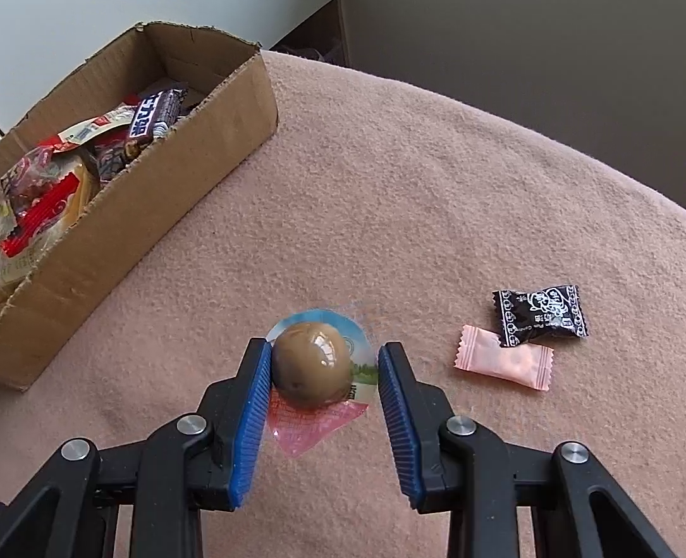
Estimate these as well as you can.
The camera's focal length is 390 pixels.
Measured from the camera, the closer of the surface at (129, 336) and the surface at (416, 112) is the surface at (129, 336).
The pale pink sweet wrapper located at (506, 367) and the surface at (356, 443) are 3in apart.
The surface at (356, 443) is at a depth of 6in.
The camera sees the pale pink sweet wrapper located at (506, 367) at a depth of 6in.
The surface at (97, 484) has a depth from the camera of 2in.
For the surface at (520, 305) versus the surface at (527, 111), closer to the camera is the surface at (520, 305).
